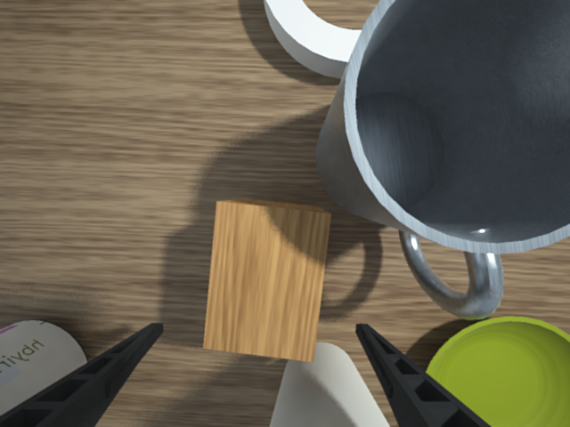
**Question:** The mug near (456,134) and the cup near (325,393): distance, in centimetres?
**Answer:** That's roughly 15.2 centimetres.

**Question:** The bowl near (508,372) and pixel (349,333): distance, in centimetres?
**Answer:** That's roughly 10.4 centimetres.

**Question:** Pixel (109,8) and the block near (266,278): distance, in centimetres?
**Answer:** That's roughly 19.9 centimetres.

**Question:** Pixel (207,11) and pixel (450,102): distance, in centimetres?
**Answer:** That's roughly 15.5 centimetres.

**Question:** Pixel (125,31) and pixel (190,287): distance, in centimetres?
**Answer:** That's roughly 17.0 centimetres.

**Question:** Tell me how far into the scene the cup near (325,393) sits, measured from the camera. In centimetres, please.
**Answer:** 13.5 centimetres.

